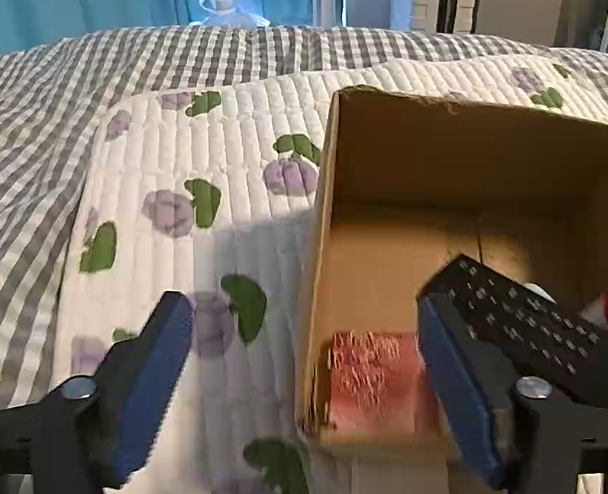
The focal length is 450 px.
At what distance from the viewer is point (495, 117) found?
250 mm

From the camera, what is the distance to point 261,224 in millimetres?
328

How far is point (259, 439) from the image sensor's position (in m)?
0.240

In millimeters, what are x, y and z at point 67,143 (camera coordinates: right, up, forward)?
(-209, 85, 346)

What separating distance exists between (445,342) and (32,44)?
1.349 meters

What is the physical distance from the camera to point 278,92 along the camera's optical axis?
41.6 centimetres

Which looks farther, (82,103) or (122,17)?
(122,17)

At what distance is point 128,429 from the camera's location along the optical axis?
0.239 ft

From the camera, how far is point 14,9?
895mm

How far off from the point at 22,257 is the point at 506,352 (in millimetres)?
288

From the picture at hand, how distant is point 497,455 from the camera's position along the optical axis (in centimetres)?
6.7

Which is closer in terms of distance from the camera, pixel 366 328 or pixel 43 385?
pixel 43 385

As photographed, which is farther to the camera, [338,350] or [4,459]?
[338,350]

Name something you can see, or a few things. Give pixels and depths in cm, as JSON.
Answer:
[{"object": "quilt", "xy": [147, 197], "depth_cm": 32.6}]

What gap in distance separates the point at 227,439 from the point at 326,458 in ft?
0.192

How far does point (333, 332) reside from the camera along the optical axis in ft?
0.907

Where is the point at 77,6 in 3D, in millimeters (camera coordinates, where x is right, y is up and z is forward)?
(-755, 763, 1172)

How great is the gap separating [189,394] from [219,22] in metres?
1.437
